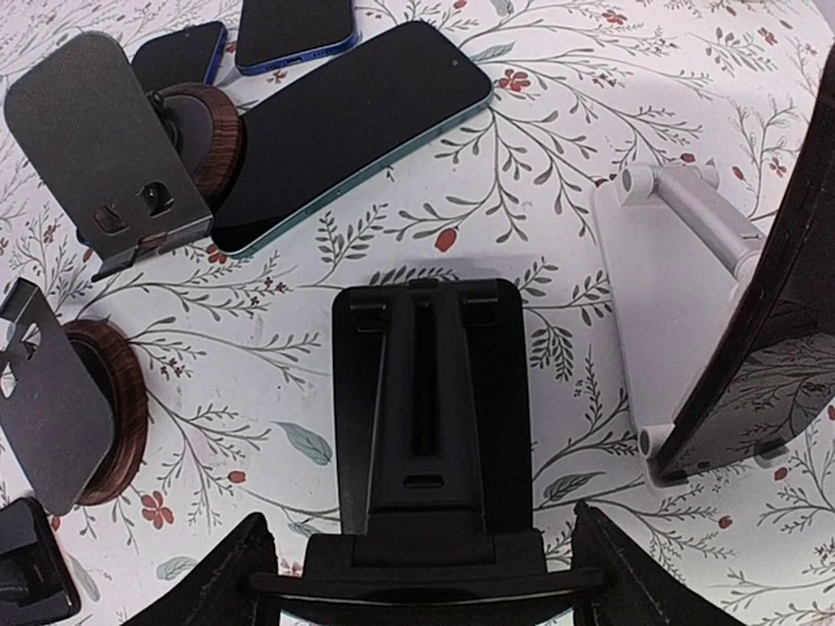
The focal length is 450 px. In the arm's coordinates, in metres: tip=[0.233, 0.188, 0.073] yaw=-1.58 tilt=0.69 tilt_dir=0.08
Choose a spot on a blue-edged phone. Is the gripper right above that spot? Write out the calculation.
Blue-edged phone: pixel (187, 55)
Where the gripper would land: (425, 537)
Gap right in the image ≈ -0.138 m
Gap up in the image ≈ 0.229 m
Image right, in the arm's axes = (cos(yaw), sin(yaw)) = (cos(-1.58), sin(-1.58)) = (-0.009, -1.000)
Image up, in the arm's axes = (-sin(yaw), cos(yaw)) = (1.000, -0.009)
Move = gap right × image right + gap up × image up = -0.138 × (-0.009, -1.000) + 0.229 × (1.000, -0.009) = (0.230, 0.136) m
Target = tip + move = (0.233, 0.188) + (0.230, 0.136) = (0.463, 0.324) m
Length of the move = √(0.230² + 0.136²) = 0.267 m
Lined up (within 0.02 m)? 0.267 ≥ 0.02, so no
